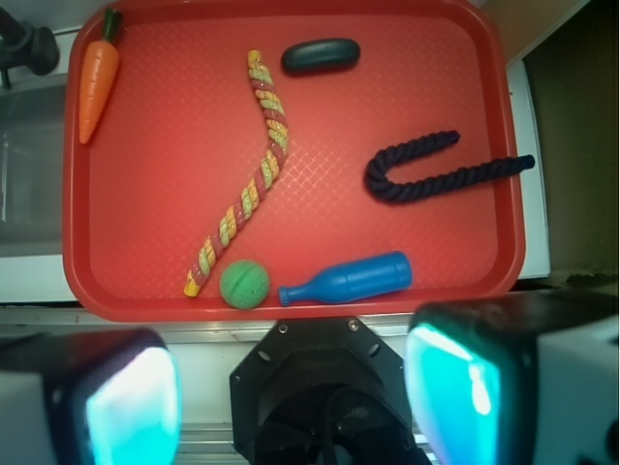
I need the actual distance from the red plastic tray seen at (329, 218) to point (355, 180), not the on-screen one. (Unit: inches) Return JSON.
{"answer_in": 1.7}
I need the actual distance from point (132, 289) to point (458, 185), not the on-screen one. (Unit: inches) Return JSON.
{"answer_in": 12.1}
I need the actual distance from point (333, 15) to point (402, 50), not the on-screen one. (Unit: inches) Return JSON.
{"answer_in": 3.0}
